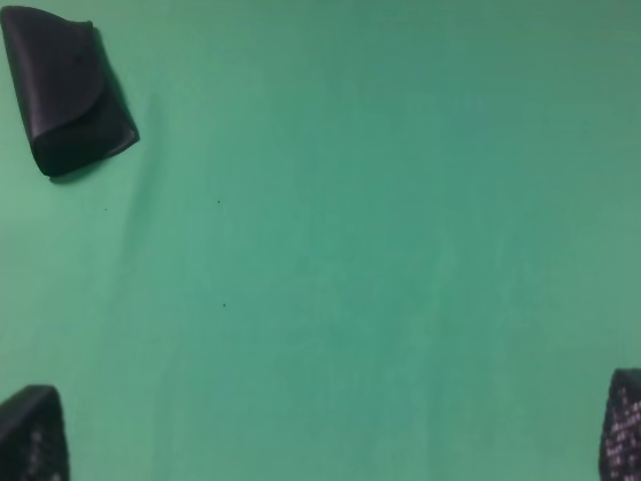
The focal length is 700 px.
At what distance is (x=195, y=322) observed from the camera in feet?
1.395

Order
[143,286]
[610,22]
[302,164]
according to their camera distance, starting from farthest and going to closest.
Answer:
1. [610,22]
2. [302,164]
3. [143,286]

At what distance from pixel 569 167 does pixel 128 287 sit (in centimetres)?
31.3

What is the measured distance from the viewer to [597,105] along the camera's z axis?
21.19 inches

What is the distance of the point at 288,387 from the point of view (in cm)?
39.9

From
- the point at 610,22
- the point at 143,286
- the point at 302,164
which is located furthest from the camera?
the point at 610,22

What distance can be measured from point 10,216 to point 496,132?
34.9 cm

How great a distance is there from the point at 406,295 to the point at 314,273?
0.059 m

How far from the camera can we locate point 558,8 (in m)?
0.613

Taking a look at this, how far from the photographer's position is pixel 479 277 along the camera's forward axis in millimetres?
444

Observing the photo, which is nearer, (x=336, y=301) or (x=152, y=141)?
(x=336, y=301)

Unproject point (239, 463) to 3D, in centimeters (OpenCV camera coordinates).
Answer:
(-4.3, 11.8, 37.4)

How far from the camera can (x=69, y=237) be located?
1.525ft

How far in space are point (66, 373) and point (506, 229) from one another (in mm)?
289

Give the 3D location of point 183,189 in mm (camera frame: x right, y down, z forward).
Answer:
(-96, -35, 488)

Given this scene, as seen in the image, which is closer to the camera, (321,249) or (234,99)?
(321,249)

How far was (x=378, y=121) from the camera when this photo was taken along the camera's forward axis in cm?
52.8

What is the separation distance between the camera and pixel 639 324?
1.393ft

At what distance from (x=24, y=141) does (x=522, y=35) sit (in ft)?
1.332

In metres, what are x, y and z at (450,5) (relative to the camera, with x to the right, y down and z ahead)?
(0.114, -0.206, 0.617)

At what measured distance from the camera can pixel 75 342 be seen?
16.45 inches

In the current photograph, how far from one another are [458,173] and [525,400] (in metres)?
0.170
